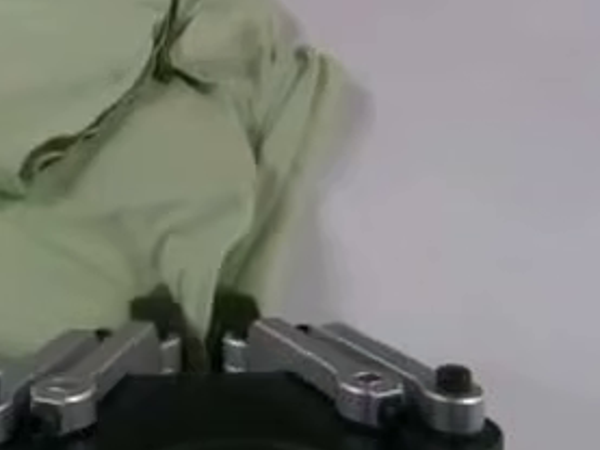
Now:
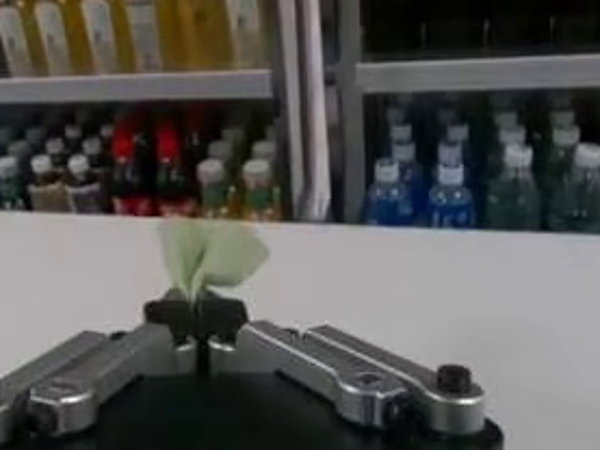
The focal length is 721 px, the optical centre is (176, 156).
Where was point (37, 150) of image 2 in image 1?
out of view
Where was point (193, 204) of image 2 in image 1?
hidden
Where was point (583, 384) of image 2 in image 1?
[379, 46]
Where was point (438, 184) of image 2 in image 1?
hidden
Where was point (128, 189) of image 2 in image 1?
out of view
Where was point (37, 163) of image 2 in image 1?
out of view
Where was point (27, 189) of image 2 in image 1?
out of view
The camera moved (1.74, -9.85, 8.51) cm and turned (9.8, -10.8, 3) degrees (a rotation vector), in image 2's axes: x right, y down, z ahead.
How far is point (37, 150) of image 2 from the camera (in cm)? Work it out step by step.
Same point in image 1: out of view, so can't triangulate
Depth by eye ≈ 125.7 cm
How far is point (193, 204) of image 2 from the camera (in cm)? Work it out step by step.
Same point in image 1: hidden, so can't triangulate
Depth by eye ≈ 108.0 cm
